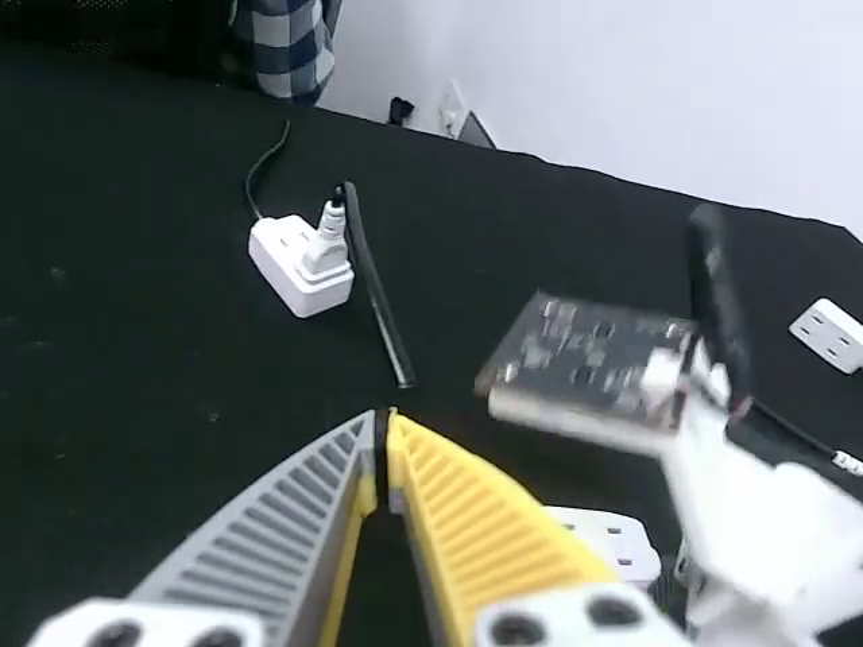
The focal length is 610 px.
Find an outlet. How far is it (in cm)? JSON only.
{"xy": [829, 330], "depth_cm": 40.6}
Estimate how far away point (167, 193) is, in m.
0.30
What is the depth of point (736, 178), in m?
0.77
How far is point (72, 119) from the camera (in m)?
0.32
